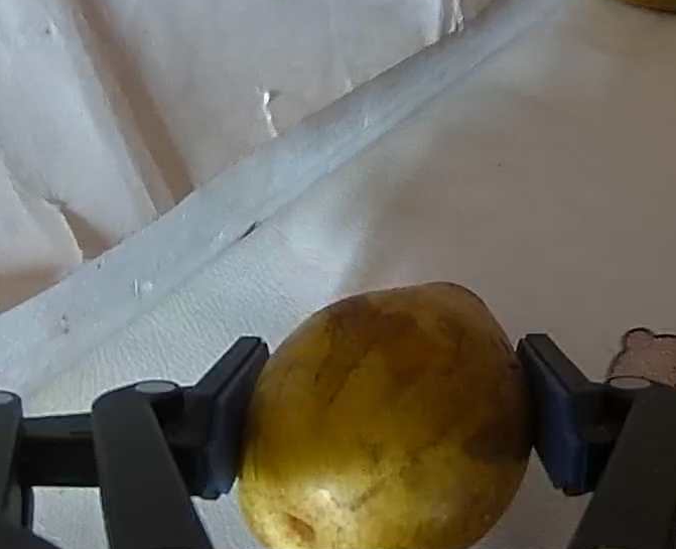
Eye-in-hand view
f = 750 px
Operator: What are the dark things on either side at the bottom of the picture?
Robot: Your gripper's fingers
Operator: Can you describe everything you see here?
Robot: Your two dark gripper fingers are closed around a rounded, glossy yellow object with brown patches, which looks like a fruit or a potato. Behind it is a pale, slightly textured surface with a whitish raised edge running diagonally and wrinkled, light-coloured material beyond it. Part of another yellowish object shows in the top right corner, and a small pinkish-brown shape with a dark outline is at the right.
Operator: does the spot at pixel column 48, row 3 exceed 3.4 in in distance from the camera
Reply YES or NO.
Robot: YES.
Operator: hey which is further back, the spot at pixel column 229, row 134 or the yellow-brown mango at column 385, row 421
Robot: The spot at pixel column 229, row 134.
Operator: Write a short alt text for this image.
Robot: A robot gripper holds a rounded yellow-brown object, possibly a fruit or potato, above a pale surface.
